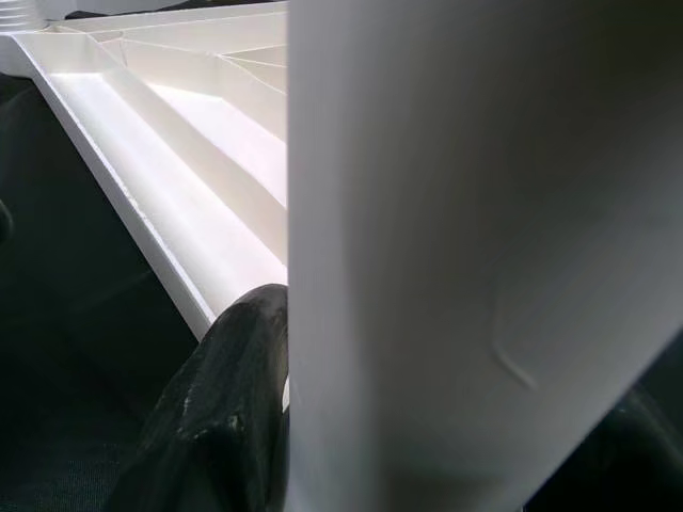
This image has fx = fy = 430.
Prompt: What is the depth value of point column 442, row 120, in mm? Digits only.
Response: 51

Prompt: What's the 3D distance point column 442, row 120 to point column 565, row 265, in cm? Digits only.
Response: 2.7

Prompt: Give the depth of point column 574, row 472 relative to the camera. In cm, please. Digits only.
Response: 6.1

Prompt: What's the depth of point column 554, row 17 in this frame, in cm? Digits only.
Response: 4.7

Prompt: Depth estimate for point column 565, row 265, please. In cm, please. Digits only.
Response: 5.9

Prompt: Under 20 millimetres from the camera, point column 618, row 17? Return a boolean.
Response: False

